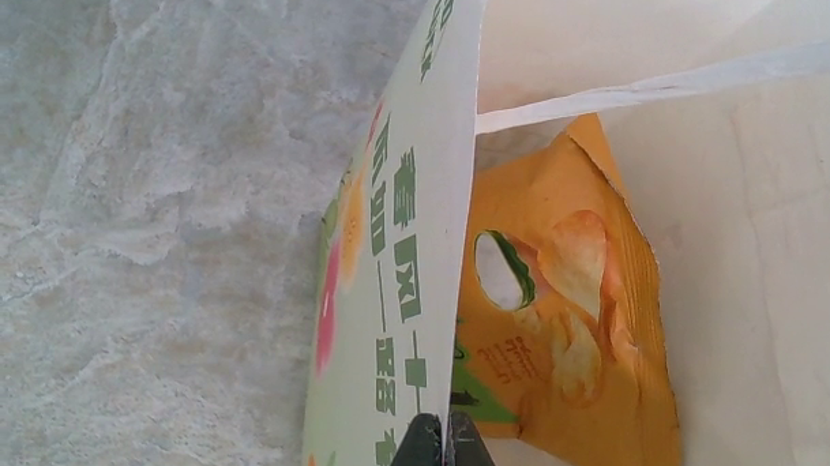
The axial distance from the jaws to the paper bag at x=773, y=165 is 9.5 cm.
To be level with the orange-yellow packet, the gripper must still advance 10.3 cm.
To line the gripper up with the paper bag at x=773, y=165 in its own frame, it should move 10.7 cm to the right and 2.1 cm up.
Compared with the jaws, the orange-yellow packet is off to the right.
